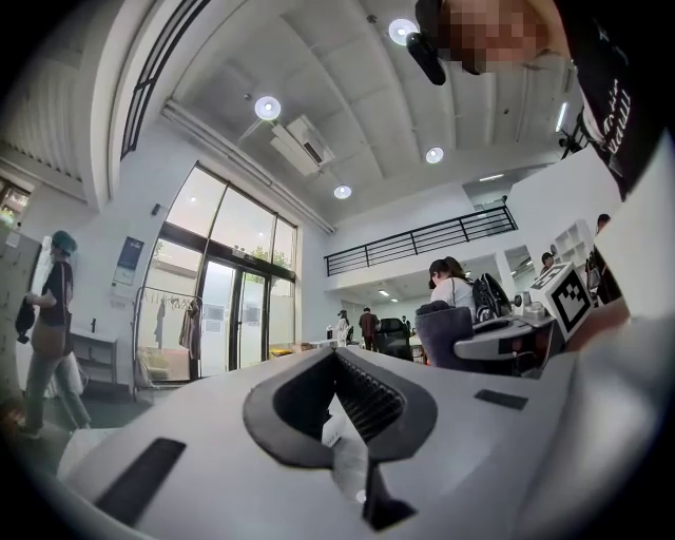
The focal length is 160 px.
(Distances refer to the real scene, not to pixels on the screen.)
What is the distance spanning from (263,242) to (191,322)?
247.9 cm

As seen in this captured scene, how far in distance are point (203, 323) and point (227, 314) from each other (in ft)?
1.611

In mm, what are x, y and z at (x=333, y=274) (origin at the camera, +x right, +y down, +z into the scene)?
(37, 133, 5141)

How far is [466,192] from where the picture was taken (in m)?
3.766

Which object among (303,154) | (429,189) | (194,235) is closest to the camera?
(194,235)

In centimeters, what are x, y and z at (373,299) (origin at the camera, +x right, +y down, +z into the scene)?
(173.0, 119.3, 651.5)

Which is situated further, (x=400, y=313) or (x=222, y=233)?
(x=400, y=313)

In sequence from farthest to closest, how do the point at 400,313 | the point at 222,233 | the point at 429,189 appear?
1. the point at 400,313
2. the point at 429,189
3. the point at 222,233

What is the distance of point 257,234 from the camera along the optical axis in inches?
144.56

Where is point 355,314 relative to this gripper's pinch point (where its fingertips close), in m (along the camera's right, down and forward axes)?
(1.013, 1.886, 6.691)

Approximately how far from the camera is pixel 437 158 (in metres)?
3.084

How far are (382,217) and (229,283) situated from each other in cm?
459.1

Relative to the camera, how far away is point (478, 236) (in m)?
3.267

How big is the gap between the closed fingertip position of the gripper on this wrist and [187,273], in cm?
319.3

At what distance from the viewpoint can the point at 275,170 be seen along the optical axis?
156.28 inches

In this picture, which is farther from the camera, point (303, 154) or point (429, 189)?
point (429, 189)

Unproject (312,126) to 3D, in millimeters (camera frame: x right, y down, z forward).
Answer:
(-433, -3163, 2759)

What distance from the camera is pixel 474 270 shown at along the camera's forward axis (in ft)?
13.278

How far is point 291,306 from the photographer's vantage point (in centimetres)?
416.2

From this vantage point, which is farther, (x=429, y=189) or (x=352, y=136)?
(x=429, y=189)

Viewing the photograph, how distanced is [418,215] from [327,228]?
3.049 meters

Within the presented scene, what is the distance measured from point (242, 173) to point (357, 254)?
387.9 cm

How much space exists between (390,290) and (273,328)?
396.2cm

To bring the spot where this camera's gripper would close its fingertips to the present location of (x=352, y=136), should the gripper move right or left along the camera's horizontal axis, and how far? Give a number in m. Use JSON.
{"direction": "right", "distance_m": 0.537}

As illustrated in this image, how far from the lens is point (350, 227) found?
5395 millimetres

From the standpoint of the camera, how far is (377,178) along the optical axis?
483.5 centimetres

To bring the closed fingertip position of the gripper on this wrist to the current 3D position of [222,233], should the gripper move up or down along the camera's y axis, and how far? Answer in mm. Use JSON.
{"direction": "up", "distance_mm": 813}
